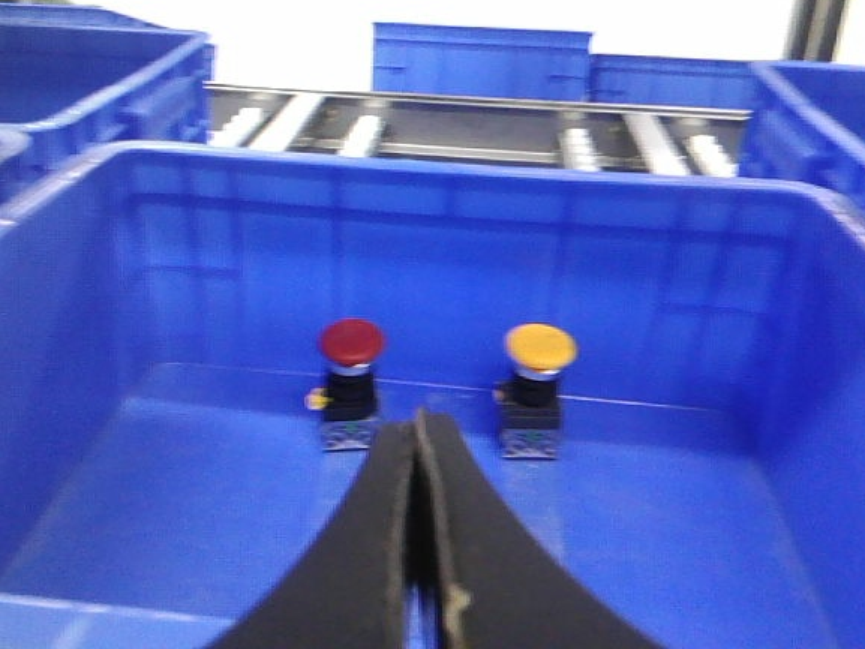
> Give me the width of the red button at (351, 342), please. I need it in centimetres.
Around 3.5 centimetres, I'd say.
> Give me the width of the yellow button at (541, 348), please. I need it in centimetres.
Around 3.8 centimetres, I'd say.
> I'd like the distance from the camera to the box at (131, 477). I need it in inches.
Maybe 16.3 inches.
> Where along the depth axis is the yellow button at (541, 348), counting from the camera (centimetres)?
It's about 40.3 centimetres away.
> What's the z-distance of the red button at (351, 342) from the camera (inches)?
16.0 inches or so.
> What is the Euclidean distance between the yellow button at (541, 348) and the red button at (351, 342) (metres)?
I get 0.105 metres.
